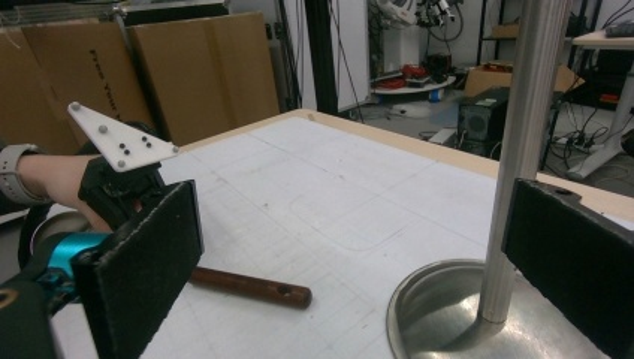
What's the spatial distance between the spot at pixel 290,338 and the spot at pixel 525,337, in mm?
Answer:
The Euclidean distance from the spot at pixel 290,338 to the spot at pixel 525,337 measures 168 mm.
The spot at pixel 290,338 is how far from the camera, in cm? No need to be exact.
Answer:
The spot at pixel 290,338 is at a depth of 25 cm.
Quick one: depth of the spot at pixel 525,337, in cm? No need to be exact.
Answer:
Along the camera's viewing axis, the spot at pixel 525,337 is 22 cm out.
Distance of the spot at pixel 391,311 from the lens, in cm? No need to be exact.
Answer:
The depth of the spot at pixel 391,311 is 26 cm.
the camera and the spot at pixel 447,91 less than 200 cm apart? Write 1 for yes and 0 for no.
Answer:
0
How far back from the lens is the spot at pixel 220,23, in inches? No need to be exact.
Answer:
The range from the camera to the spot at pixel 220,23 is 80 in.
